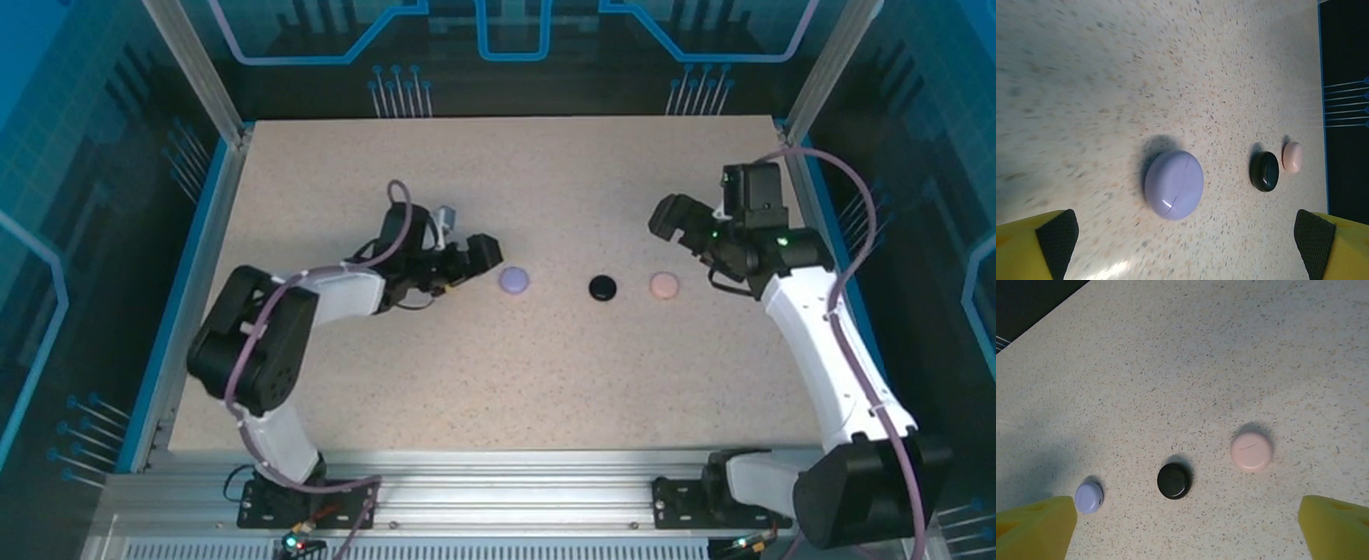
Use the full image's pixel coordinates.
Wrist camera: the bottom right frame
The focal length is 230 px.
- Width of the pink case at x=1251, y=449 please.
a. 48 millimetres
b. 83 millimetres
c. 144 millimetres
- a
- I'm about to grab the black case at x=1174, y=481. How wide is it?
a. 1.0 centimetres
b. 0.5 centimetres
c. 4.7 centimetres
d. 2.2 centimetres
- c
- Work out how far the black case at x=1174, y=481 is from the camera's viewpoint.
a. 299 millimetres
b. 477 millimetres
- a
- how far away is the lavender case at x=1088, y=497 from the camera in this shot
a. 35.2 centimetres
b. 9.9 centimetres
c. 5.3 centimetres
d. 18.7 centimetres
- a
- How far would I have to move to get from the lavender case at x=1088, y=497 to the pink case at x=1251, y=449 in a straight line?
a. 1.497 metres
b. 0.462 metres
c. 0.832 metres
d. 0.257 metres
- d
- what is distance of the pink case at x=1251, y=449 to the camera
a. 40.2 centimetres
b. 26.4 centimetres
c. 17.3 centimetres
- b
